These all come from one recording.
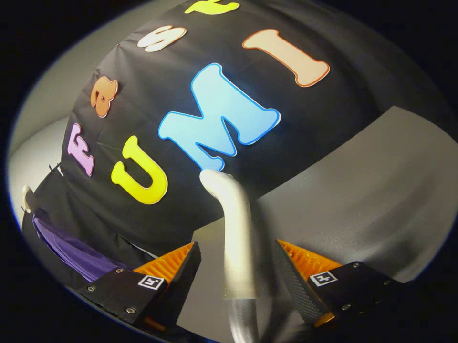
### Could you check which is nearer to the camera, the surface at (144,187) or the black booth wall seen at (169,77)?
the black booth wall seen at (169,77)

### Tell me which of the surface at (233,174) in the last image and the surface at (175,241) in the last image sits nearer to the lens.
the surface at (233,174) in the last image

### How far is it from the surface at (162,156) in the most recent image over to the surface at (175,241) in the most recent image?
21.1 inches

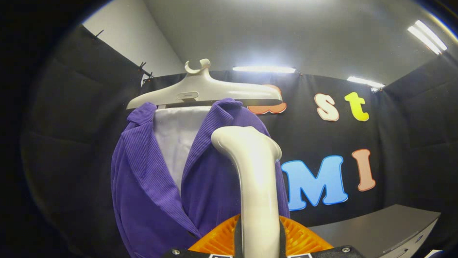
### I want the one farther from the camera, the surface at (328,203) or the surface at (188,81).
the surface at (328,203)

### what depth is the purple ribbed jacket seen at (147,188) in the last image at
9.2 inches

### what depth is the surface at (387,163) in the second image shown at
24.7 inches

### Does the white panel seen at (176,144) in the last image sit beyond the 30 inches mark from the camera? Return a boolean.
false

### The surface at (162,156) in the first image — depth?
22.0 inches

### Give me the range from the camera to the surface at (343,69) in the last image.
95.3 inches

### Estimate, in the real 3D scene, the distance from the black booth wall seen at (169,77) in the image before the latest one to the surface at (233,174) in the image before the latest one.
18.1 inches

